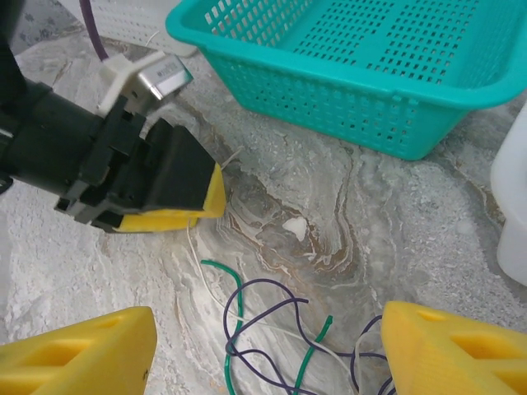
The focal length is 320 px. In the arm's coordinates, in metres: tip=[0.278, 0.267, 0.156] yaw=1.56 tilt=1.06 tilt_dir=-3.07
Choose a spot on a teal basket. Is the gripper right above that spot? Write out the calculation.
Teal basket: pixel (381, 76)
Spot straight below the gripper: (300, 374)
Error right in the picture ≈ 0.066 m
Error up in the picture ≈ 0.143 m
Picture right, in the arm's axes = (cos(yaw), sin(yaw)) = (cos(1.56), sin(1.56)) = (0.011, 1.000)
Picture up, in the arm's axes = (-sin(yaw), cos(yaw)) = (-1.000, 0.011)
Move = error right × picture right + error up × picture up = 0.066 × (0.011, 1.000) + 0.143 × (-1.000, 0.011) = (-0.142, 0.068) m
Goal = tip + move = (0.278, 0.267) + (-0.142, 0.068) = (0.136, 0.335) m
Length of the move = √((-0.142)² + 0.068²) = 0.157 m
Lined up (within 0.02 m)? 0.157 ≥ 0.02, so no
